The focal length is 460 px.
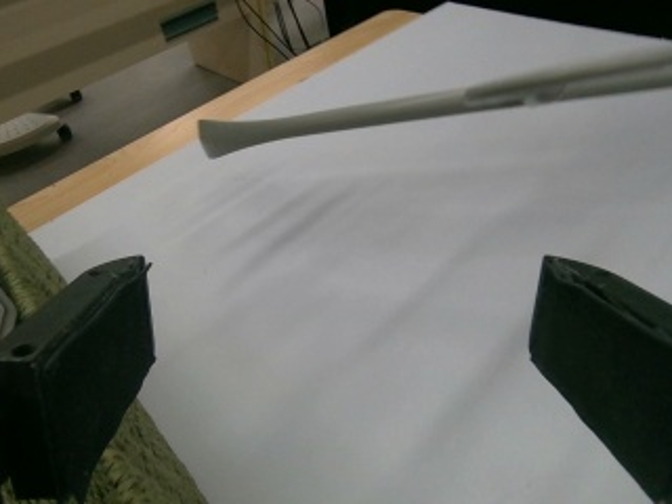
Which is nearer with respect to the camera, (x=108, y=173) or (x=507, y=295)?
(x=507, y=295)

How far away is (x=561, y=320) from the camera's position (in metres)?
0.090

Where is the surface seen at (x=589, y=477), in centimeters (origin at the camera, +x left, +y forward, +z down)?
(-11.7, 22.1, 10.5)

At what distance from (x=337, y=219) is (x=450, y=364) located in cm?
14.4

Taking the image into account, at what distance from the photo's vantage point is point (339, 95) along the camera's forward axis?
498 mm

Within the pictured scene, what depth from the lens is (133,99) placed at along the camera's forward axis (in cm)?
187.3

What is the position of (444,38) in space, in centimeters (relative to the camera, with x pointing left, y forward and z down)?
(-13.2, 57.6, -26.4)

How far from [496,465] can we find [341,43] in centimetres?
58.0

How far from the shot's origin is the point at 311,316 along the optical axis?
29.6 cm

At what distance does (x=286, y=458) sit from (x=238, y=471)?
1.01 inches

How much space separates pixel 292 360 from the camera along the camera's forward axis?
0.275 metres

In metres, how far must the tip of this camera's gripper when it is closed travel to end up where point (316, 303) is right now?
0.191

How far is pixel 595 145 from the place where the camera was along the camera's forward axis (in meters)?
0.397

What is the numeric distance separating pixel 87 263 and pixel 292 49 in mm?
1718

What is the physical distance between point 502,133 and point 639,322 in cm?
38.1

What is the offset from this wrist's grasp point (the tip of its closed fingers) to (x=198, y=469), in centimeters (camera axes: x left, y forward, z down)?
(7.1, 11.9, 10.7)

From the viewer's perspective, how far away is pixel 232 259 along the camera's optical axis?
1.107ft

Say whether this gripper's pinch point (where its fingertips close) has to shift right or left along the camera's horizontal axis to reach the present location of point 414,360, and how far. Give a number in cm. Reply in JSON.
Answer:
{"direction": "right", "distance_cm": 4.6}

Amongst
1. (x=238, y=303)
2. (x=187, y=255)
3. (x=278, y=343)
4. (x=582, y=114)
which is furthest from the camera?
(x=582, y=114)

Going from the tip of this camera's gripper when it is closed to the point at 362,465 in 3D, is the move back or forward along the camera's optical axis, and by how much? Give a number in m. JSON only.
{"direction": "forward", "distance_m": 0.116}

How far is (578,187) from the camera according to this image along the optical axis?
363mm

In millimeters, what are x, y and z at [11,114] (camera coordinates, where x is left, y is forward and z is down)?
(908, 1190, -386)

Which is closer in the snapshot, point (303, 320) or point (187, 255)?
point (303, 320)

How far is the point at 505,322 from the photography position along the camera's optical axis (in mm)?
283

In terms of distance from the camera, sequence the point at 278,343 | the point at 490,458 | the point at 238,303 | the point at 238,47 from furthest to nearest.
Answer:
the point at 238,47, the point at 238,303, the point at 278,343, the point at 490,458

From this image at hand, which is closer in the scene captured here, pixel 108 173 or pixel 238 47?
pixel 108 173

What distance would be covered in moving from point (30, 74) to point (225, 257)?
1.243 meters
